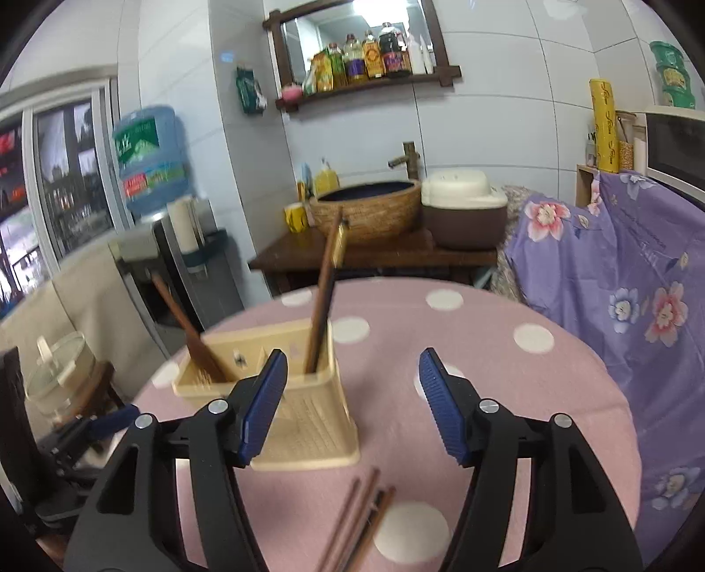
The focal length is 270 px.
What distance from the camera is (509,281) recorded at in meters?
0.64

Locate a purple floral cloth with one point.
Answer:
(626, 282)

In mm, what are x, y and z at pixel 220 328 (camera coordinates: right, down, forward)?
(-289, 98, 535)

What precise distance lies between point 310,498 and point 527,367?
32.1 centimetres

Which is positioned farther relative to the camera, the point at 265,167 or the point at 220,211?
the point at 265,167

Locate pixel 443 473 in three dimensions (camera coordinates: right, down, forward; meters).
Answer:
(0.093, 0.195, 0.218)

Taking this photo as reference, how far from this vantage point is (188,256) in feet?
2.44

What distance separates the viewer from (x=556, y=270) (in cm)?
53.8

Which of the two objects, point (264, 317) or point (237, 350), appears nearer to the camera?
point (237, 350)

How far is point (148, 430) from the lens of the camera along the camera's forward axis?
0.06 meters

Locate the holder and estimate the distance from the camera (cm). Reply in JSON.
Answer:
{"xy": [304, 418], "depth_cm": 19.9}

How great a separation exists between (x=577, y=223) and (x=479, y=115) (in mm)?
590

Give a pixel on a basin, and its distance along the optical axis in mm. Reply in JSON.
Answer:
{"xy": [366, 211], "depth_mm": 724}

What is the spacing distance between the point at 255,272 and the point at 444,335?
0.79 m

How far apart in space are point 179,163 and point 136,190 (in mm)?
189

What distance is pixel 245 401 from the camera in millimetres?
80

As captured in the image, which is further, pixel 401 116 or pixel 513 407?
pixel 401 116

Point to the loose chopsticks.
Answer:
(357, 524)

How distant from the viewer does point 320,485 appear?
0.23 meters

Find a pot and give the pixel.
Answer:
(62, 374)

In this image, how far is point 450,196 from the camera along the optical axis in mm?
583

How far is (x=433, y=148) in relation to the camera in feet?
3.10
